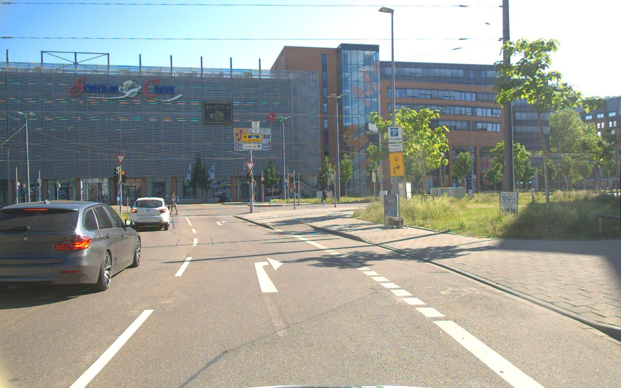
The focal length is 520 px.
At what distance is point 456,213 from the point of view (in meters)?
24.5

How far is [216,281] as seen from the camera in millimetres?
9217

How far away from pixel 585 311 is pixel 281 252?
839cm

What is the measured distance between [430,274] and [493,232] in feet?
23.0

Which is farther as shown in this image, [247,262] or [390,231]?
[390,231]

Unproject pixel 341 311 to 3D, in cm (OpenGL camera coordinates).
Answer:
(34, -152, -689)

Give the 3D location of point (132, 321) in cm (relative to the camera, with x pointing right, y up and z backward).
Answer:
(-224, -151, -637)

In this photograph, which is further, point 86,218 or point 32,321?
point 86,218

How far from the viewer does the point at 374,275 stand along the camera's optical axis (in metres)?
9.86

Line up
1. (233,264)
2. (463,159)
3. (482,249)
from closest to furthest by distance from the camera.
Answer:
(233,264)
(482,249)
(463,159)

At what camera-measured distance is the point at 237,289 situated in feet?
27.7

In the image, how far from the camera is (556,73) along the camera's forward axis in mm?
17300

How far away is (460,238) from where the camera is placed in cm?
1571

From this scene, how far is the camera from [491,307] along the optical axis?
22.9 feet

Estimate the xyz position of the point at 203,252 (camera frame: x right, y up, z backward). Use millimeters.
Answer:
(-3005, -1583, -14069)

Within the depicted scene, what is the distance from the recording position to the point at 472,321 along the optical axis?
20.4 ft

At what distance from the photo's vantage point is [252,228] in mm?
24434

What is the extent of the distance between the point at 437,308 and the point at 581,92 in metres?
13.0

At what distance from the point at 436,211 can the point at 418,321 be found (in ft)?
58.0

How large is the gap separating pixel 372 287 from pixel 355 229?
12303 millimetres

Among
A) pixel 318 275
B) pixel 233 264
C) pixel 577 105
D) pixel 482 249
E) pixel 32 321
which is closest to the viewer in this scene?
pixel 32 321

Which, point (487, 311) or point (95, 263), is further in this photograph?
point (95, 263)

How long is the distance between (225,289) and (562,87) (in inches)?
512
